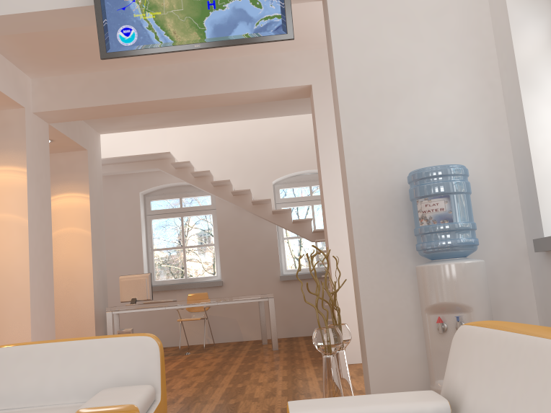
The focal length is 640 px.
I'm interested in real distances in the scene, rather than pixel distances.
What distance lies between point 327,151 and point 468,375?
4.87m

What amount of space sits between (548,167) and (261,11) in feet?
7.06

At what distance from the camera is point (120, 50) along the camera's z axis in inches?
176

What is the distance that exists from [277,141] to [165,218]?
237 centimetres

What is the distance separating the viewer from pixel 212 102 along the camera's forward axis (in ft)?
24.0

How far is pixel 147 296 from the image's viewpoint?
8794 mm

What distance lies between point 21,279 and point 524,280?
4.88 meters

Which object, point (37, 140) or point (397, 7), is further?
point (37, 140)

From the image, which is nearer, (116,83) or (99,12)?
(99,12)

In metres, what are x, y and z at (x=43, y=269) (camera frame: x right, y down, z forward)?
(-2.58, 0.70, 7.02)

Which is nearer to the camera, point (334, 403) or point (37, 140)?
point (334, 403)

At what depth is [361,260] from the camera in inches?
171

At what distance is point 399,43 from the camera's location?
14.8ft

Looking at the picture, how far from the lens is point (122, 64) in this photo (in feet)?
22.7

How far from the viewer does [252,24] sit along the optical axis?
4.45 m

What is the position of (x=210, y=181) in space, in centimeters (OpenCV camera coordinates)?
(-99, -38, 977)

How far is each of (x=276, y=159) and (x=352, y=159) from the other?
6.55m

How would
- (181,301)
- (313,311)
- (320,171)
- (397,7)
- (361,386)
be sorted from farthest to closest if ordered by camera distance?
(313,311) > (181,301) > (320,171) > (361,386) > (397,7)

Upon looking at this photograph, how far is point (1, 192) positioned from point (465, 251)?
4.97 meters

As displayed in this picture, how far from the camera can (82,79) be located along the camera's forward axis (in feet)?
23.2

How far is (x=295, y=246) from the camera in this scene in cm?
1284

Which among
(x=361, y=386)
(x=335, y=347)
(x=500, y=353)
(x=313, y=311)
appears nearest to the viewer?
(x=500, y=353)

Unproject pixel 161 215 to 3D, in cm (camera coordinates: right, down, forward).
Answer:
(-201, 15, 1119)
